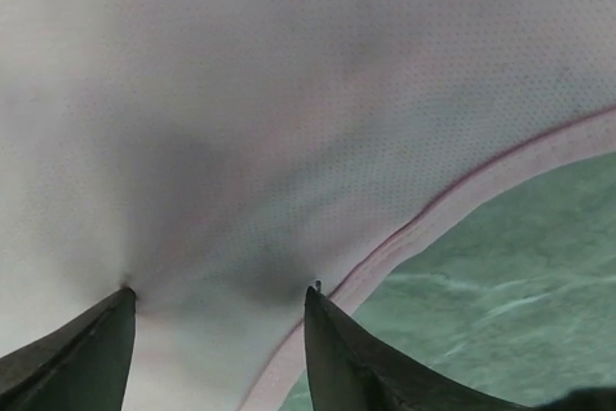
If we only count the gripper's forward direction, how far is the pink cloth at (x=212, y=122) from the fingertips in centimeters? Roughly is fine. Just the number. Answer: 1
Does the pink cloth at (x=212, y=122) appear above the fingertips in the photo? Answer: yes
